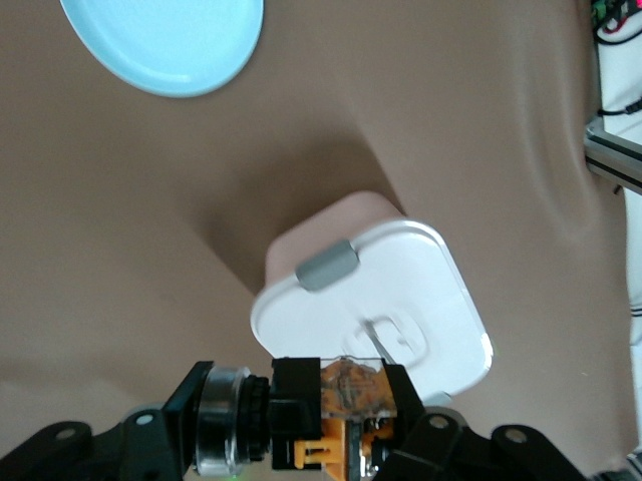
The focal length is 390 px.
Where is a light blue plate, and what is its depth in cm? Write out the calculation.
Location: (171, 47)
Endpoints: (88, 48), (253, 48)
Size in pixels = 253 − 88 = 165 px
Physical size ≈ 15.9 cm
Distance = focal length × physical size ÷ size in pixels = 390 × 15.9 ÷ 165 = 37.6 cm
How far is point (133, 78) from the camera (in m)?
0.401
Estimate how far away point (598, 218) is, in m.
0.650
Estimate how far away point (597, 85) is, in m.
0.522
